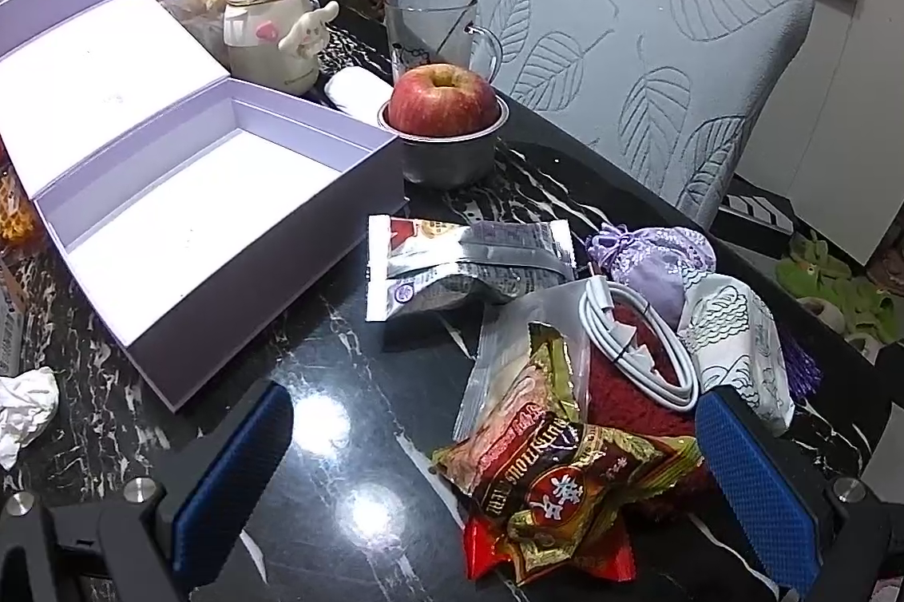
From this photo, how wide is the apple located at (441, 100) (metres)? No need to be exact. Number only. 0.08
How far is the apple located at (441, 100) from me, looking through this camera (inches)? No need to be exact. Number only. 13
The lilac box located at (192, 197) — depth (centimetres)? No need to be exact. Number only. 35
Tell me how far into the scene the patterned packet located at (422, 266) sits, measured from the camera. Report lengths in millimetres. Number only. 269
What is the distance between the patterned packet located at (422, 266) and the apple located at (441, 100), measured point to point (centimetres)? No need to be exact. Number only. 12
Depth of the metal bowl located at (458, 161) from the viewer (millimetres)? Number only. 344
